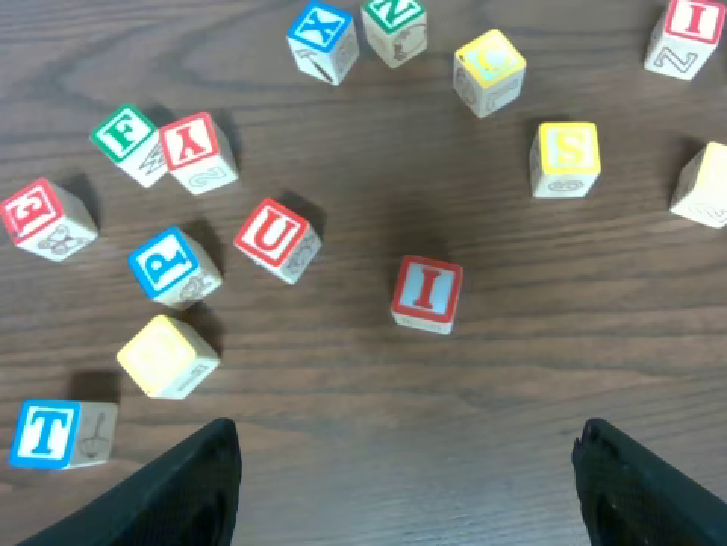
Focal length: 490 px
Given the gripper's current pointing direction, how far ahead of the fingertips is the yellow lettered cube at 168,358?
=> around 124 millimetres
Please estimate how far the yellow block at 488,55 lies ahead of the gripper tips along its pointing axis.
=> around 228 millimetres
What lateral correction lines the TCP up with the yellow block at 488,55?
=> 48 millimetres right
